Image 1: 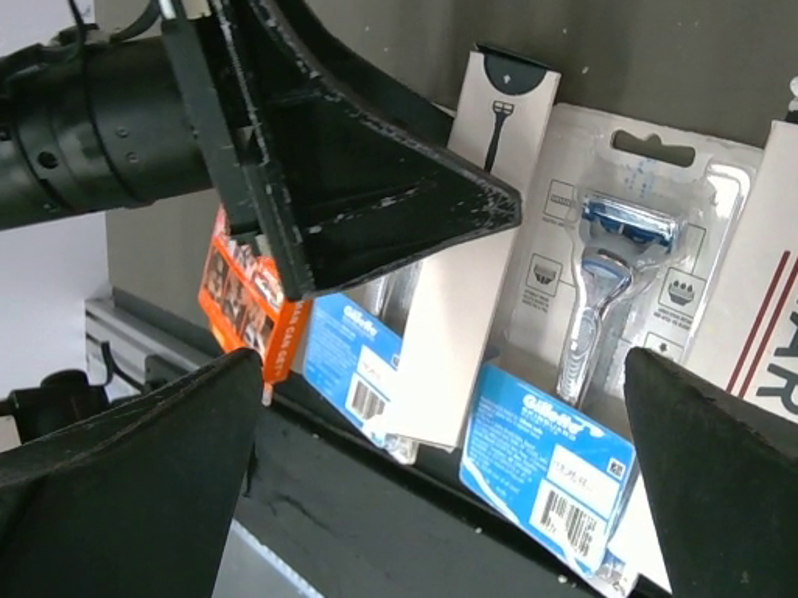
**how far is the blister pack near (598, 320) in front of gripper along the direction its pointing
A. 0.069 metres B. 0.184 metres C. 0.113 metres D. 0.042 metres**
A

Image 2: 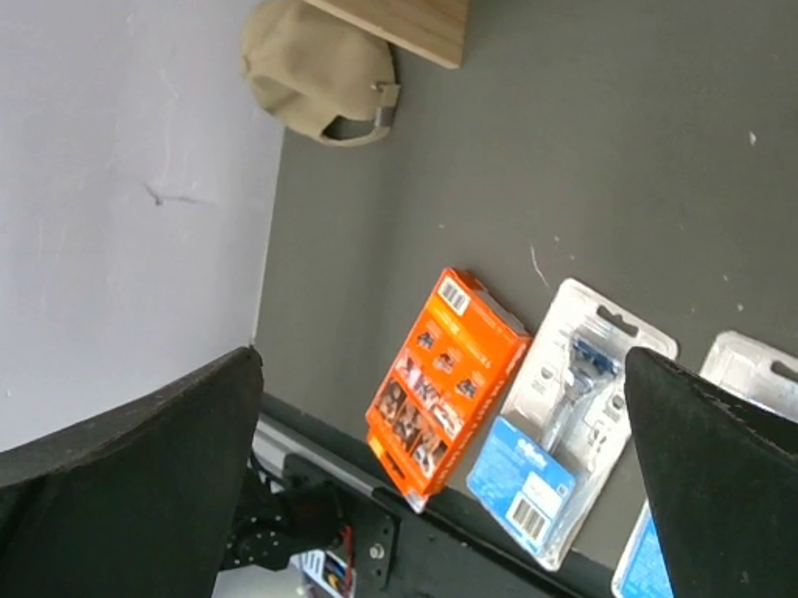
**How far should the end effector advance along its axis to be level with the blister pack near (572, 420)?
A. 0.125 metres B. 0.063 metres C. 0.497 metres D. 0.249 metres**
A

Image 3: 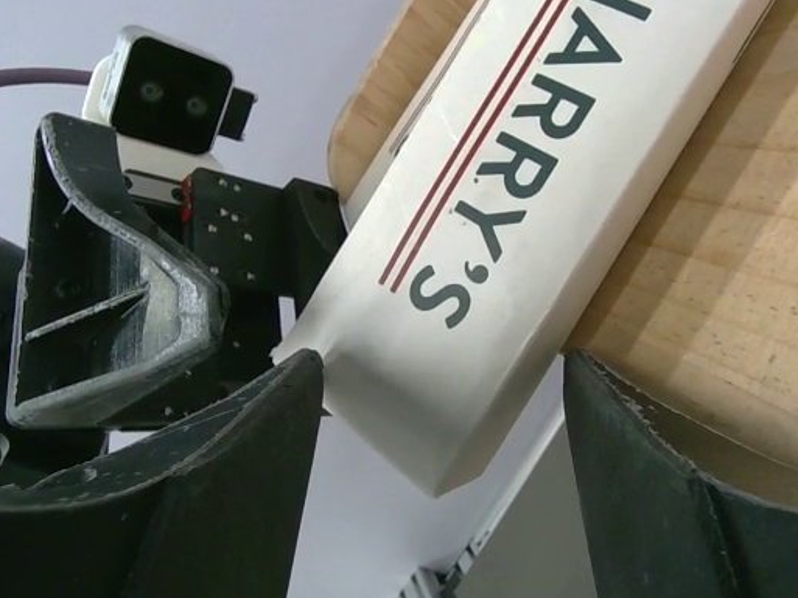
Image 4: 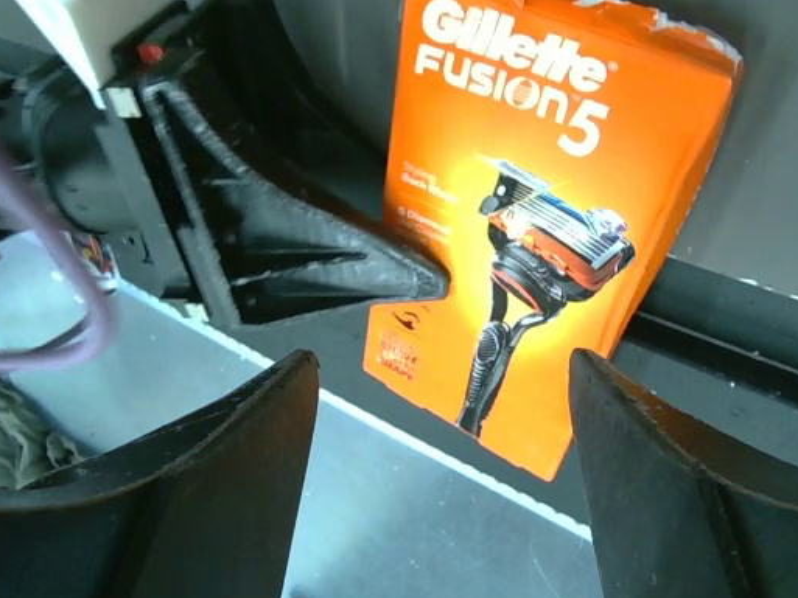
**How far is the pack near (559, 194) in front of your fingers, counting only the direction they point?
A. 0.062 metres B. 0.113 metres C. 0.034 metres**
A

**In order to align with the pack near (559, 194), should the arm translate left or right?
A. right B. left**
A

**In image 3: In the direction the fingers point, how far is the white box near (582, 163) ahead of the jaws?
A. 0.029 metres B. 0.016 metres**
A

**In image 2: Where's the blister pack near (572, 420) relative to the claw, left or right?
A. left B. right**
B

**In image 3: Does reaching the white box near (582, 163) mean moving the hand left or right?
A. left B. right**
B

